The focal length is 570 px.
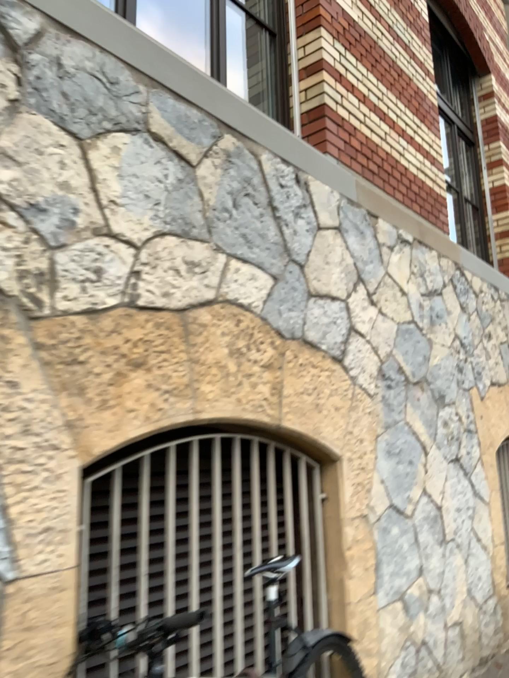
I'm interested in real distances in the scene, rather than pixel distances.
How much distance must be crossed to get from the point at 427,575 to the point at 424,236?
6.54ft

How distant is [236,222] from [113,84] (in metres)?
0.66

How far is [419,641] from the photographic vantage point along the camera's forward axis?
2879 mm

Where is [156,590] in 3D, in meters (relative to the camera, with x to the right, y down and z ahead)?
(-0.34, 0.92, 2.01)

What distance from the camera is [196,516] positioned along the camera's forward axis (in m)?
2.01

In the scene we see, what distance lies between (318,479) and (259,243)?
1.04 metres

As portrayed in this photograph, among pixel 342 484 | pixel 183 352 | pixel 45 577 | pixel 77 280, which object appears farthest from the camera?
pixel 342 484

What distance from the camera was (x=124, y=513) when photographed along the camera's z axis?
1965mm

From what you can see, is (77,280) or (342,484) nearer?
(77,280)

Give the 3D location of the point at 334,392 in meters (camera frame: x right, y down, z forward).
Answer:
(0.36, 0.27, 2.55)

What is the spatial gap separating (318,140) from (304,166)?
24.3 inches

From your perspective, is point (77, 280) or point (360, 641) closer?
point (77, 280)

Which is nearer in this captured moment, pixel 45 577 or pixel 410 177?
pixel 45 577

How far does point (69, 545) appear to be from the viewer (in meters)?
1.50

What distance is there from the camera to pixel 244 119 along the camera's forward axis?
7.92 feet

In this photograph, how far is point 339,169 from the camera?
2.93m

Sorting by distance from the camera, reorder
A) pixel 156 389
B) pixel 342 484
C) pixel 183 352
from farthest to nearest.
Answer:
pixel 342 484 → pixel 183 352 → pixel 156 389

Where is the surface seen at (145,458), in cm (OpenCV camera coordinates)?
(-37, 43, 195)

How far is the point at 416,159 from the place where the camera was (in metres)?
4.09

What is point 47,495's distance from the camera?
4.80 feet

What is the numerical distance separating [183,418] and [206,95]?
4.17 ft

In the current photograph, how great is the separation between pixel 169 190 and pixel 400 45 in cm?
304

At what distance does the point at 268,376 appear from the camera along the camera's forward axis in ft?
7.32
